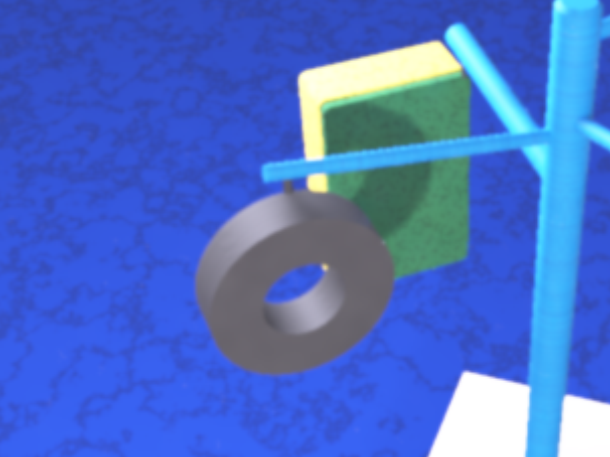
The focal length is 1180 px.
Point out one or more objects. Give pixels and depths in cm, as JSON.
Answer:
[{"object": "sponge", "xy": [395, 117], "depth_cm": 54.2}]

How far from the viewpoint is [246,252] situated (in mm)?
409

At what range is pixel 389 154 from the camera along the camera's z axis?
42.7 cm

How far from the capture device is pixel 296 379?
76.00 inches

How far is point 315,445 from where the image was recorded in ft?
5.961

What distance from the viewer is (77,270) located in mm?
2188

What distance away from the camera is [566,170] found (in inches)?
17.81

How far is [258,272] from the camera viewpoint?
41.6 centimetres
